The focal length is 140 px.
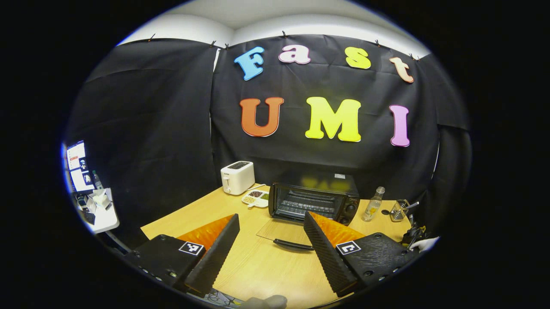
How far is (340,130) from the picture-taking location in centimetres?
75.0

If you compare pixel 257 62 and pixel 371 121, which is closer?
pixel 371 121

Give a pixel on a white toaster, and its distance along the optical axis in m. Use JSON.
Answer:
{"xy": [237, 177], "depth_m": 0.700}

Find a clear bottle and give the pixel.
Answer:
[373, 204]

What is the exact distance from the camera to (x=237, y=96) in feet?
2.96

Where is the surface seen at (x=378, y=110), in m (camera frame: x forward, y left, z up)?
(0.631, -0.663, 0.343)

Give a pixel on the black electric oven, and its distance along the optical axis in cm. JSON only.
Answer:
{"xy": [316, 201], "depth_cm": 60.1}

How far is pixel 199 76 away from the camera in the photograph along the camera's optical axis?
731mm

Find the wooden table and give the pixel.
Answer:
(258, 266)

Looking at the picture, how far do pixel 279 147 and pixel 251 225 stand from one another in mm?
561

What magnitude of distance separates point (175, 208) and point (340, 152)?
48.99 inches

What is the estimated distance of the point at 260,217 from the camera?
1.827 feet

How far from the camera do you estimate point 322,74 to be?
2.298 feet

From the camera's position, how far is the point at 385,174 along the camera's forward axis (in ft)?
2.19

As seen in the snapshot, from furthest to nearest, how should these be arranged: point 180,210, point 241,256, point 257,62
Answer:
point 257,62 → point 180,210 → point 241,256

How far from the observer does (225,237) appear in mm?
97

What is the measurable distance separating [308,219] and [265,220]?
18.36 inches

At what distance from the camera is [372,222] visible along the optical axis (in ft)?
1.41

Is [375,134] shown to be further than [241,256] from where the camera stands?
Yes

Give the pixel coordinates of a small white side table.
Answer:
(100, 214)

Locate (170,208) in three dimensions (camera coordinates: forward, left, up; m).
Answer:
(0.747, 0.773, -0.433)

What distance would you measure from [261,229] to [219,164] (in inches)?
29.46

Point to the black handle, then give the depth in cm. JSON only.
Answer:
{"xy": [293, 245], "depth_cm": 35.9}
